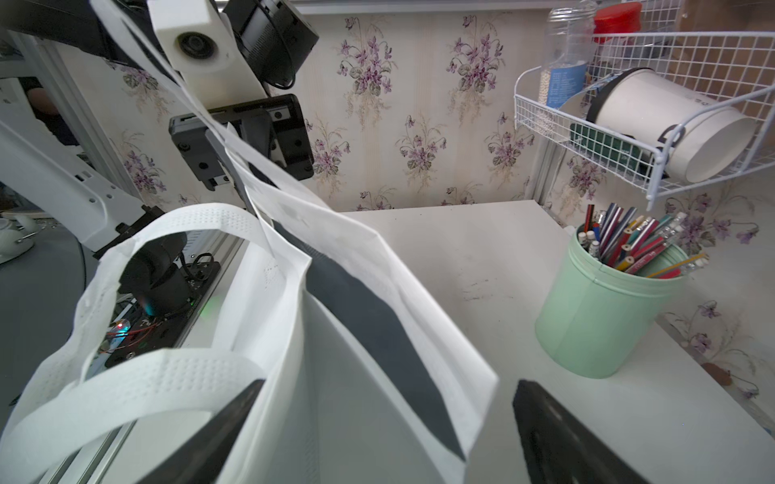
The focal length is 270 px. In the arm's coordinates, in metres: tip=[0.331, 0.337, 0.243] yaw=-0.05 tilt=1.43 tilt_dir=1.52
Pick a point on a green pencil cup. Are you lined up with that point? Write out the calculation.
Green pencil cup: pixel (601, 308)
Where the gripper would land, going straight down: below the image
Error right in the image: about 0.224 m
Error up in the image: about 0.152 m
Image right, in the arm's axes = (cos(yaw), sin(yaw)) = (cos(-0.05), sin(-0.05)) = (0.999, -0.050)
Image up, in the arm's axes = (-sin(yaw), cos(yaw)) = (0.050, 0.999)
Move = error right * image right + error up * image up = 0.224 * (0.999, -0.050) + 0.152 * (0.050, 0.999) = (0.231, 0.141) m
Target = tip + move = (0.331, 0.337) + (0.231, 0.141) = (0.562, 0.478) m
Length of the move = sqrt(0.231^2 + 0.141^2) = 0.271 m
Lined up (within 0.02 m)? 0.271 >= 0.02, so no
